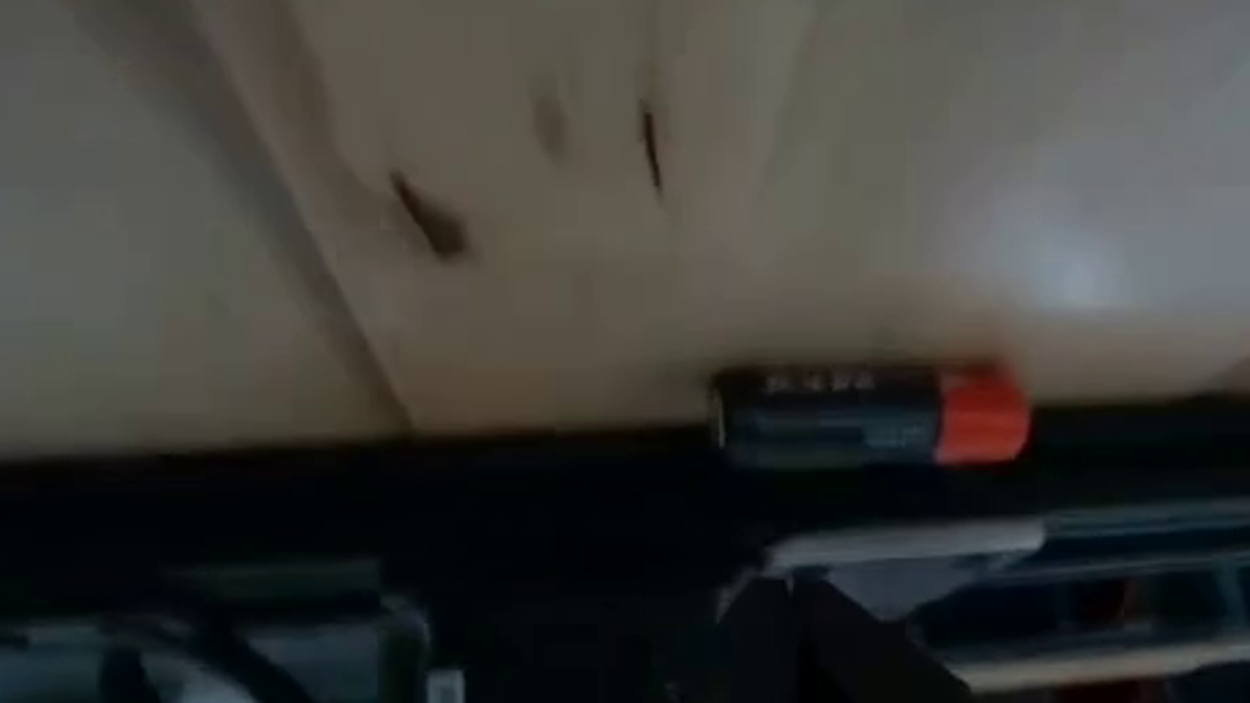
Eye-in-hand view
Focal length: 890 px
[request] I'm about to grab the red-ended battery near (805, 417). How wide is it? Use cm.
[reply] 1.5 cm
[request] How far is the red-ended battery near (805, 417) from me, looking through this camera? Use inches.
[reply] 5.3 in
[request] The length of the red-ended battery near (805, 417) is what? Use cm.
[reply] 5.1 cm
